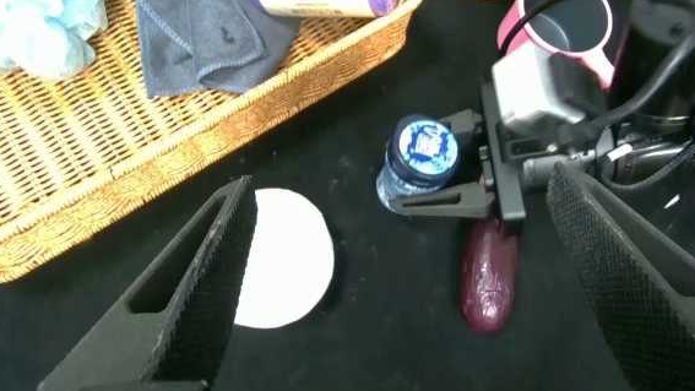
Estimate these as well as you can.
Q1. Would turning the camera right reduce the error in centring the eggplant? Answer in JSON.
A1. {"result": "yes"}

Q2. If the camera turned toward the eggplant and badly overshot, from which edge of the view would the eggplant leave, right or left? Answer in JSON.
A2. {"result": "left"}

